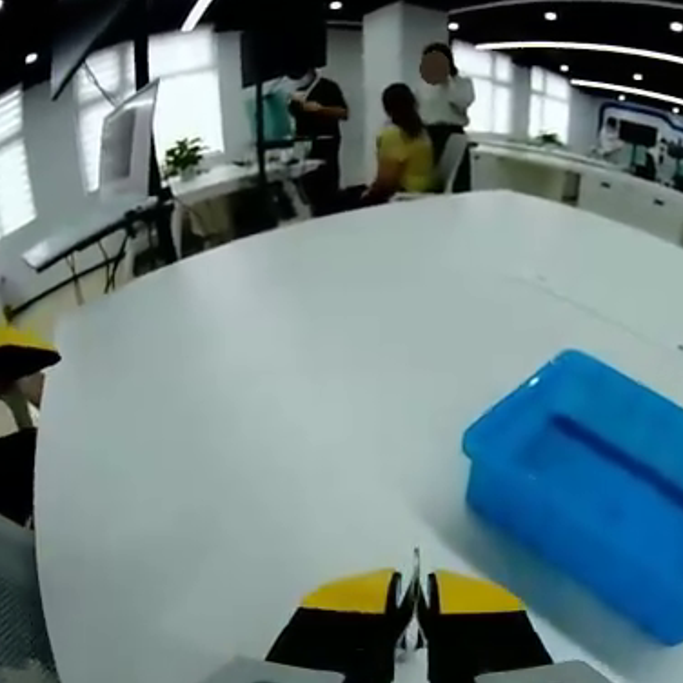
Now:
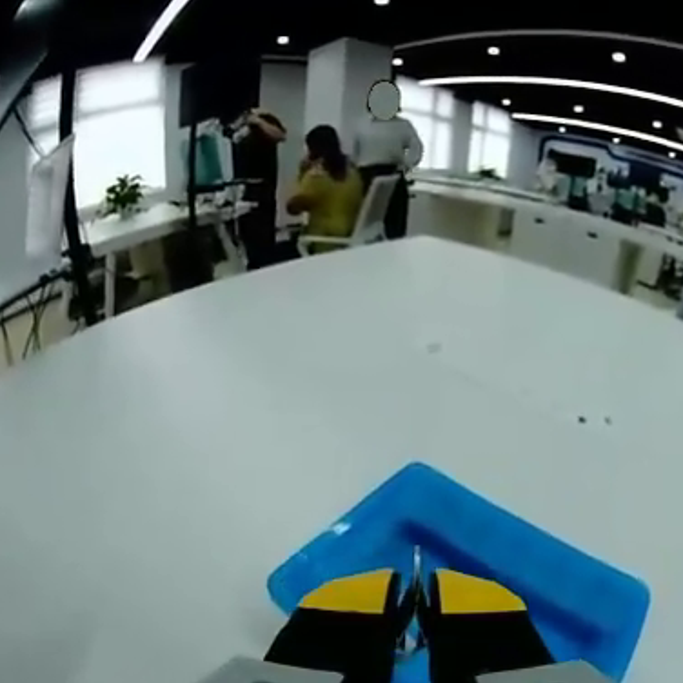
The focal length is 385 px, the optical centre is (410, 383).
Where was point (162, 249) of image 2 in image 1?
[228, 208]
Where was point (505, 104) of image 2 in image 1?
[564, 70]
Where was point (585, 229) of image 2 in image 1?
[652, 196]
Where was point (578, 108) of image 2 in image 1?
[637, 76]
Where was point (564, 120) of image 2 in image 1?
[623, 88]
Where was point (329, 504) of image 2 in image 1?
[473, 401]
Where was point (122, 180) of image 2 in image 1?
[181, 143]
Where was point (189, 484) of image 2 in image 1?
[322, 385]
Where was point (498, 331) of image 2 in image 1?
[594, 272]
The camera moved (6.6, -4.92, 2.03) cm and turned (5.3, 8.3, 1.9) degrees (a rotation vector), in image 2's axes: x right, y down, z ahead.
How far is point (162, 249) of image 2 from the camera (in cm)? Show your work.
In image 1: (228, 208)
Lens distortion: too large to triangulate
Estimated depth ≈ 218.9 cm
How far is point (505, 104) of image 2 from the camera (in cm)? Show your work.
In image 1: (564, 70)
Lens distortion: too large to triangulate
Estimated depth ≈ 498.4 cm
